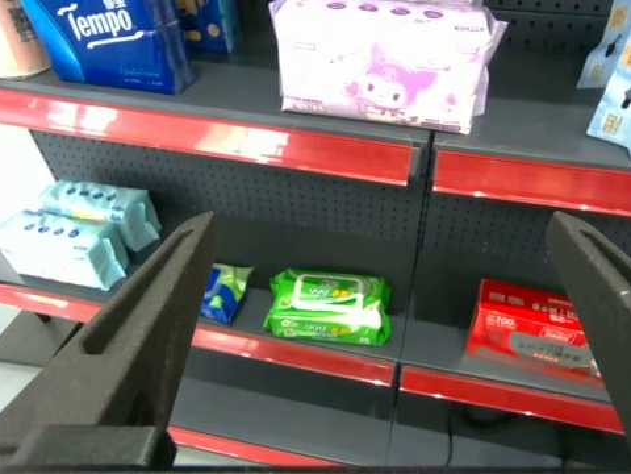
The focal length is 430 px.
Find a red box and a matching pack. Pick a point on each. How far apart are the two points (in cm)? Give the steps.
Red box: at (525, 328), depth ≈ 63.1 cm
Matching pack: at (384, 59), depth ≈ 39.2 cm
Offset in the image plane ≈ 36.6 cm
Depth offset = 63.1 - 39.2 = 23.9 cm
Total distance = √(offset in the image plane² + depth offset²) = √(36.6² + 23.9²) = 43.7 cm
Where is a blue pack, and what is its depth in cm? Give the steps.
Location: (112, 40)
Edge pixels: (45, 46), (184, 46)
Apparent span = 184 - 45 = 139 px
Actual span ≈ 15.0 cm
Distance = focal length × actual span / apparent span = 430 × 15.0 / 139 = 46.4 cm
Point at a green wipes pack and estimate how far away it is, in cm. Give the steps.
Location: (329, 308)
Edge pixels: (274, 301), (384, 312)
Apparent span = √((384 - 274)² + (312 - 301)²) = 111 px
Actual span ≈ 17.3 cm
Distance = focal length × actual span / apparent span = 430 × 17.3 / 111 = 67.0 cm
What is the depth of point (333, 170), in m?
0.428
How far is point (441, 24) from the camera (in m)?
0.384
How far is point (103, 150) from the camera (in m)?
0.818
